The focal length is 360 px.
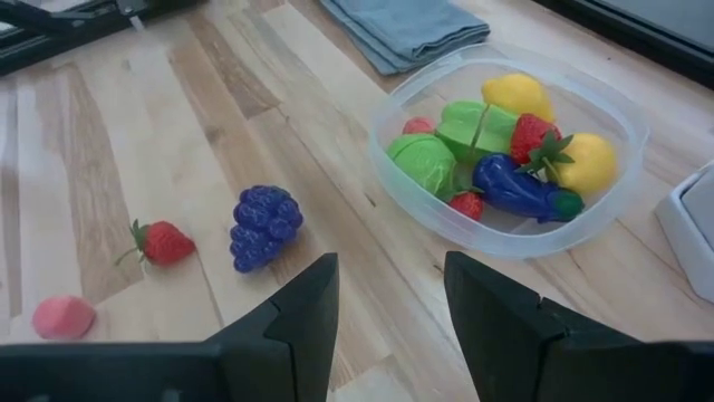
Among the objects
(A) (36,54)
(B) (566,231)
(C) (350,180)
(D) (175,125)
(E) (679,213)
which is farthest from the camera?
(A) (36,54)

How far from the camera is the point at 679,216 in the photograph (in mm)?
229

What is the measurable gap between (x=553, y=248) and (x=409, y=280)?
0.305ft

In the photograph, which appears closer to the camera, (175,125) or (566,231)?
(566,231)

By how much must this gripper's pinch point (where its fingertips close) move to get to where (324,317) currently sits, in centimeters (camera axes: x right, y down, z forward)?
(-1.8, 0.7, -2.8)

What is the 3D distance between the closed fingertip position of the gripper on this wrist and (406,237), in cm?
16.5

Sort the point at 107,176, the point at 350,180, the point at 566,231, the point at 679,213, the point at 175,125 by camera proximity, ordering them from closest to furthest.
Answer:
the point at 566,231, the point at 679,213, the point at 350,180, the point at 107,176, the point at 175,125

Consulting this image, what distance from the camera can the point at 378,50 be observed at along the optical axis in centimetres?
39.1

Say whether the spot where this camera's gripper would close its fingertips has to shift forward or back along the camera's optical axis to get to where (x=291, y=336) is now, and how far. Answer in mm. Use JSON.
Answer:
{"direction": "back", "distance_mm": 49}

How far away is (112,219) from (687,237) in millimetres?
431

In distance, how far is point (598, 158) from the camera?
0.237 metres

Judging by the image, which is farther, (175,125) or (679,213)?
(175,125)

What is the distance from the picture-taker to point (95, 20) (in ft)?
1.580

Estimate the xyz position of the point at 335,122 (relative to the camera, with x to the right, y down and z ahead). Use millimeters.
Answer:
(-22, -78, 350)

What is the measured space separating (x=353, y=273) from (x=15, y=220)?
1.040 ft

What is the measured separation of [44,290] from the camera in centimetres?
28.2

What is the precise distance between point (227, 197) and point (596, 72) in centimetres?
36.7

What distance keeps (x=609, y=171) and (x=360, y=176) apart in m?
0.179

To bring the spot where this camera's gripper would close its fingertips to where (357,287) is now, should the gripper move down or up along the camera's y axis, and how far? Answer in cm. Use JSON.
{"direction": "down", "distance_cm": 4.1}

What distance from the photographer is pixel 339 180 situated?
1.016 ft

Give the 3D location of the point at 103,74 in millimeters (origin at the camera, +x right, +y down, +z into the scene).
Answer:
(-317, -160, 446)

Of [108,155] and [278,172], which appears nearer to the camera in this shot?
[278,172]

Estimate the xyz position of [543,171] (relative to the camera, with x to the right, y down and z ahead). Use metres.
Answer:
(0.128, -0.022, 0.247)

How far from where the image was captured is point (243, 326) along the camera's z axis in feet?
0.207

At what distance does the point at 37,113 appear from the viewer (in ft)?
1.361

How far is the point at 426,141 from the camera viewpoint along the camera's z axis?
0.261m
